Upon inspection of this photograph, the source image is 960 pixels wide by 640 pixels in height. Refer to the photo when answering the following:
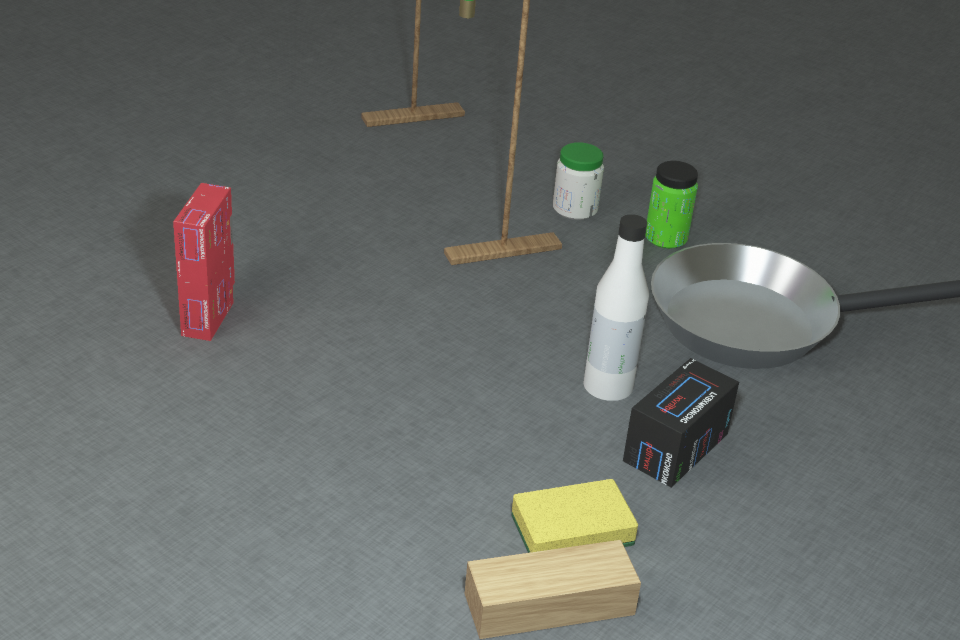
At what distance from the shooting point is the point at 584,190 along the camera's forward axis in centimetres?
195.9

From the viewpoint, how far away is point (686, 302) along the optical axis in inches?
72.34

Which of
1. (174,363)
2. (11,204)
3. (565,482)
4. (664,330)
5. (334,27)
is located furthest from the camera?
(334,27)

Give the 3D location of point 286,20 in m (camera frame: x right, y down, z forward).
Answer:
(-0.339, -0.524, 2.466)

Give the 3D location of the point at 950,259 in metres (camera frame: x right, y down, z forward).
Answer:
(0.660, -0.085, 1.976)

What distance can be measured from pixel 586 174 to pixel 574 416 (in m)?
0.440

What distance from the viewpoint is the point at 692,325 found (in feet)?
5.894

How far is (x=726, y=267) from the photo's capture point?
188.6 cm

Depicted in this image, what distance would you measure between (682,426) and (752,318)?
0.353 meters

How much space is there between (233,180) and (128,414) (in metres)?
0.528

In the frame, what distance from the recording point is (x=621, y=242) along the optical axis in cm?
156.2

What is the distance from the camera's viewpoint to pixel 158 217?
6.310ft

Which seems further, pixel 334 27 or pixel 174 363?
pixel 334 27

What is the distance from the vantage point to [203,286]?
1661mm

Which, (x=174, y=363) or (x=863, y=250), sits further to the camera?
(x=863, y=250)

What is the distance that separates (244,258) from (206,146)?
12.08 inches

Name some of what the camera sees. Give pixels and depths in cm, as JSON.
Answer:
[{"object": "sponge", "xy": [573, 516], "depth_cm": 145.9}, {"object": "jar", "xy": [671, 204], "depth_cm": 190.0}]

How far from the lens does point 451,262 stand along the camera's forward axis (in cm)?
187.2
